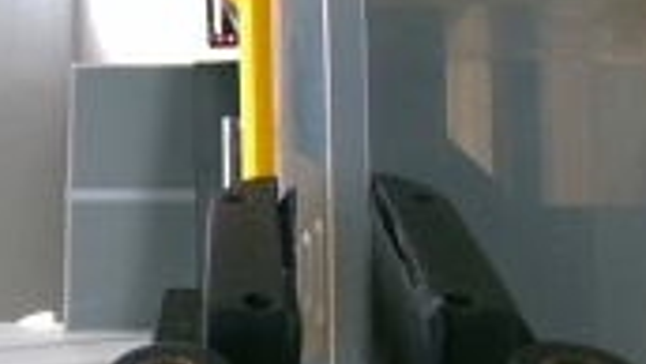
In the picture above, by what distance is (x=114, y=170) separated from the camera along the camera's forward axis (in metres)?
1.972

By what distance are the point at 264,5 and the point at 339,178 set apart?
3.04 inches

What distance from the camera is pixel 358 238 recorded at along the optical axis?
93 millimetres

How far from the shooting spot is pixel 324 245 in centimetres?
9.2

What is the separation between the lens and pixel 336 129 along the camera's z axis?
9.2cm

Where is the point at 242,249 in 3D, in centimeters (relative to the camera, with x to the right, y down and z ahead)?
(-0.9, 0.7, 8.8)

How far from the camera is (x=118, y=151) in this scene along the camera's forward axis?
6.471 feet

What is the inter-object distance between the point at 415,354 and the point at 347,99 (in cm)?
2.9

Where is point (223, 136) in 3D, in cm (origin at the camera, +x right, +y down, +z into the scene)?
(-21.1, -9.4, 169.7)

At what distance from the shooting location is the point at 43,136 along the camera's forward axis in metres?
3.312

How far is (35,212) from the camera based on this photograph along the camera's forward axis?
10.488ft

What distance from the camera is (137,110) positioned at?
197.1cm
